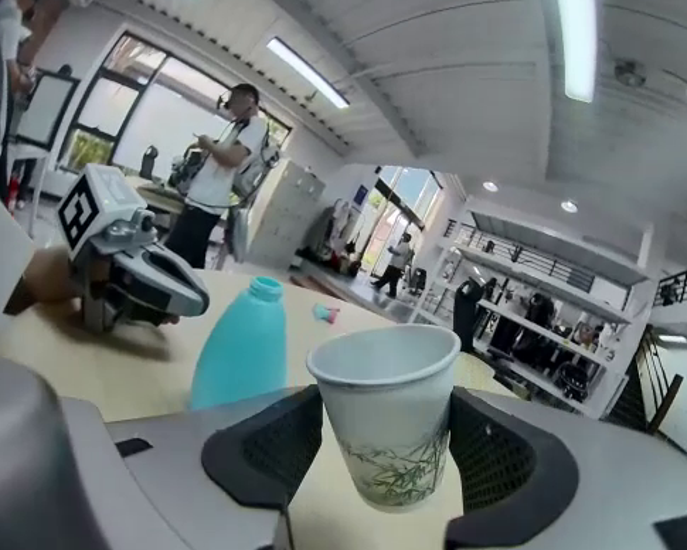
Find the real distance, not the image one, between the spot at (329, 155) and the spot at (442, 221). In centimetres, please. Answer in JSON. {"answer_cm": 392.8}
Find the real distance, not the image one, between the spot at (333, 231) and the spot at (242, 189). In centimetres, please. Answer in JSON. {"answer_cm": 358.0}
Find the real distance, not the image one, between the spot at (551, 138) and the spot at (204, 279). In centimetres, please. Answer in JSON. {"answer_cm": 296.1}
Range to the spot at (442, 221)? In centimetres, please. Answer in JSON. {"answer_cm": 610.7}
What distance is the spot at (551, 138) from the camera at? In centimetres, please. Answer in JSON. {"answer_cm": 137.2}
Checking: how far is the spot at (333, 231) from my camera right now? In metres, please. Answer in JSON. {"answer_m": 4.803}
